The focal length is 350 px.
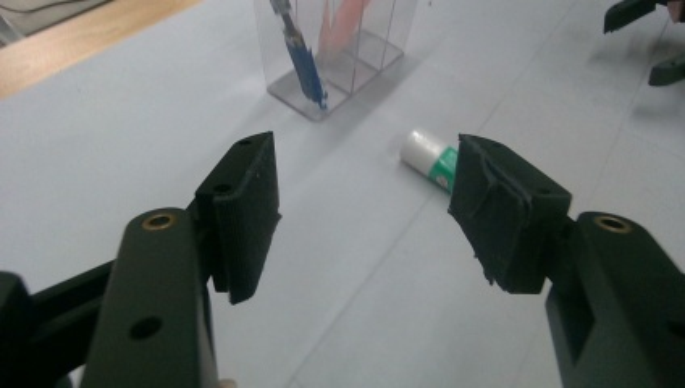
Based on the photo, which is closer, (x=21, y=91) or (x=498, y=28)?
(x=21, y=91)

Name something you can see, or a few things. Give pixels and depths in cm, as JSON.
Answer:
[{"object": "stick", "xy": [432, 159], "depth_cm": 23.2}, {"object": "pen", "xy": [302, 62], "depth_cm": 23.4}]

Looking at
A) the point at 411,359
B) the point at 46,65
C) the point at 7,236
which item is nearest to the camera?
the point at 411,359

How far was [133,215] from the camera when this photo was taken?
21.9 centimetres

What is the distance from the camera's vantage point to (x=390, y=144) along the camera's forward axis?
0.264m

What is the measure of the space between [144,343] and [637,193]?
320mm

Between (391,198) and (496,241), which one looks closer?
(496,241)

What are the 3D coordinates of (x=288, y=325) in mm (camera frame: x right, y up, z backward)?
(-29, -71, -189)

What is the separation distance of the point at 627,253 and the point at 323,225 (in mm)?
170

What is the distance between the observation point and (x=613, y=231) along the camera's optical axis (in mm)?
72

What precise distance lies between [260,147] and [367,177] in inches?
5.93

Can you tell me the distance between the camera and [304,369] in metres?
0.178

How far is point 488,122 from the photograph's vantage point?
0.284m

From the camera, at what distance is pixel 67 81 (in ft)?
0.918

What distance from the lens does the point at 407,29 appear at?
1.004 ft

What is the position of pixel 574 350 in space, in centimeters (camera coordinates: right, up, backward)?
(4.6, -3.1, -6.9)

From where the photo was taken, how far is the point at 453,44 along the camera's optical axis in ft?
1.119

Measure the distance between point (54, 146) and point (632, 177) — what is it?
1.390 feet
